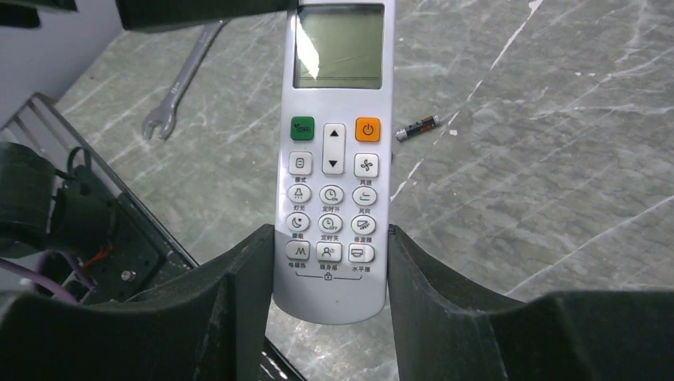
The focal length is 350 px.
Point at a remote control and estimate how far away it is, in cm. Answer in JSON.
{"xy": [331, 238], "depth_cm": 13.4}
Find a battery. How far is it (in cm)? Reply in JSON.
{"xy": [429, 122], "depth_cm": 32.6}
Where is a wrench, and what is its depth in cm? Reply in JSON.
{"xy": [160, 118], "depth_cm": 43.0}
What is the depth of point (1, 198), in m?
0.275
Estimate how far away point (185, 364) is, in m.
0.062
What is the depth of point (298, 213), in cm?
13.5
